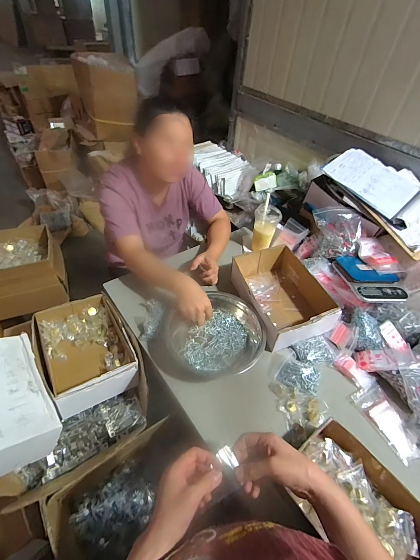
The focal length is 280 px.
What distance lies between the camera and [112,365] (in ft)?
2.417

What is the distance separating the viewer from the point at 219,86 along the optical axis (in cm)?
236.8

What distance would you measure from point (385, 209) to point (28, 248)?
128.2cm

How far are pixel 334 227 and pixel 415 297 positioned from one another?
1.013ft

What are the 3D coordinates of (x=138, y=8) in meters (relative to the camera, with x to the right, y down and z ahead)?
(-0.512, -1.956, 1.993)

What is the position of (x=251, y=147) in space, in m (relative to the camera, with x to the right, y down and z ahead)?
(0.216, -0.695, 1.449)

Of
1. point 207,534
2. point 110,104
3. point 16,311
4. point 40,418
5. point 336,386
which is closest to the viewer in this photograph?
point 207,534

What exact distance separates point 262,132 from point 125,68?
3.972 ft

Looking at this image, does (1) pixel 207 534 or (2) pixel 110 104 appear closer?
(1) pixel 207 534

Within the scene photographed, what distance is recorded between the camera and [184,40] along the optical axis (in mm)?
2008

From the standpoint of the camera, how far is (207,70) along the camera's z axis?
220.6 cm

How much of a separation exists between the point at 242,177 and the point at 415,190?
700 millimetres

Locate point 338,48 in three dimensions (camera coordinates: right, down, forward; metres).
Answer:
(0.443, -0.801, 0.956)

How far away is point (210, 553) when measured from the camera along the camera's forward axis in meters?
0.334

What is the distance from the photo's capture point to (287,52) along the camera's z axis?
1.071 metres

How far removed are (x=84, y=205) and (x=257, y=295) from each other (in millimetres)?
1898

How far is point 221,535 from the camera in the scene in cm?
35.5

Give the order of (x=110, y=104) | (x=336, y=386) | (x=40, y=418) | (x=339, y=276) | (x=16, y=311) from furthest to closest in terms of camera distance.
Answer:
(x=110, y=104)
(x=16, y=311)
(x=339, y=276)
(x=336, y=386)
(x=40, y=418)

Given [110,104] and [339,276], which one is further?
[110,104]

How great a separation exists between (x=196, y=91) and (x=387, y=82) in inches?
67.48

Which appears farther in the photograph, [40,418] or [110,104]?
[110,104]

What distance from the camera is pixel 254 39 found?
1158mm

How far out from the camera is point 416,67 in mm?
821
